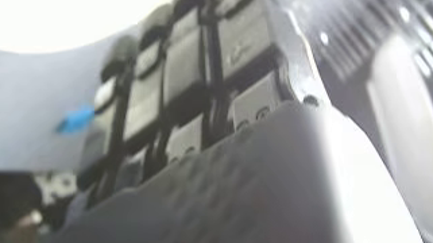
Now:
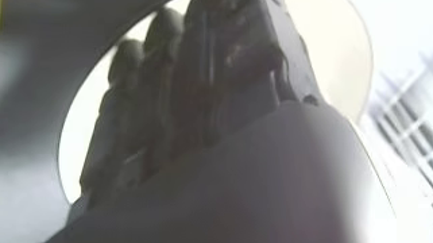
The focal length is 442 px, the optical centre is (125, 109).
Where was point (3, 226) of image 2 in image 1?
out of view
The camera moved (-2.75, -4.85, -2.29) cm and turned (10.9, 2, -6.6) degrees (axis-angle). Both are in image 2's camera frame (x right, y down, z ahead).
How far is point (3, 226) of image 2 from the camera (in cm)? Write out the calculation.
Match in image 1: out of view, so can't triangulate
Depth ≈ 41.0 cm
